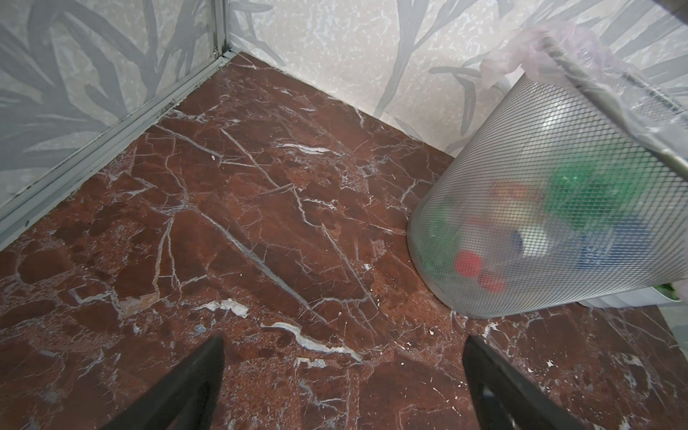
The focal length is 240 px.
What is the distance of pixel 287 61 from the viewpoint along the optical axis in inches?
22.03

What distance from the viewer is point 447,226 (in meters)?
0.325

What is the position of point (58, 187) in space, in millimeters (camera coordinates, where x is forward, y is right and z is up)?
(290, -342, 30)

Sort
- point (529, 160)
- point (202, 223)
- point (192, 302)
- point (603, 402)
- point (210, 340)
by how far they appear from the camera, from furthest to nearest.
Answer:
point (603, 402) → point (202, 223) → point (192, 302) → point (529, 160) → point (210, 340)

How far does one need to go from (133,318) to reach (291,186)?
24.0cm

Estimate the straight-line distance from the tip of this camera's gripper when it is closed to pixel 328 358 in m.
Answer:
0.217

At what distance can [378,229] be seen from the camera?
406 mm

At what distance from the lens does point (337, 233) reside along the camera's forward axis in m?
0.374

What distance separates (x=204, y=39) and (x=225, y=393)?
61.5 cm

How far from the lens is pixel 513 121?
0.813 ft

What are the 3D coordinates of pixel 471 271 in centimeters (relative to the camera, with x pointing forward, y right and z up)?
(30.6, 16.4, -6.8)

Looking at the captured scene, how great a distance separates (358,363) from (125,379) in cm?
22.9

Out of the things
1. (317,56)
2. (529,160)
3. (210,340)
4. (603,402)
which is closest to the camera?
(210,340)

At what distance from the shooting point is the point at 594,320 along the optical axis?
0.471 m

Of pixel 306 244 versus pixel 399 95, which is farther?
pixel 399 95

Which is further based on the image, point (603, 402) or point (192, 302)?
point (603, 402)

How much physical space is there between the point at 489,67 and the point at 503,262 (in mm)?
198

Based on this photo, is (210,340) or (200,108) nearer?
(210,340)

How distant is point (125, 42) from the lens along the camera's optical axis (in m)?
0.362

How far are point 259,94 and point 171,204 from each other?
0.272m

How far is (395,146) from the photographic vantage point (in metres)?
0.543

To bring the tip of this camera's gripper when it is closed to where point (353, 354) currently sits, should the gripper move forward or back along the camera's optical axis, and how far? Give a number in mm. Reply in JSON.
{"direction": "forward", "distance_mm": 199}

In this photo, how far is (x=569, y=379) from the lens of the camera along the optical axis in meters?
0.381

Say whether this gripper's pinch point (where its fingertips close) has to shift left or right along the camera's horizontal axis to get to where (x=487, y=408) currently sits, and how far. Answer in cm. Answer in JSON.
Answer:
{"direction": "right", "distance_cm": 4.9}

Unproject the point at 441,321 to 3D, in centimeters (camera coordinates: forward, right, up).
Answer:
(35.7, 14.6, -14.8)

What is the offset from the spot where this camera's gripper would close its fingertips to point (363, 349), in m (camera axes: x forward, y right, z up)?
(0.205, 0.026, -0.107)

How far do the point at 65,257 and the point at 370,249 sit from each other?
355 mm
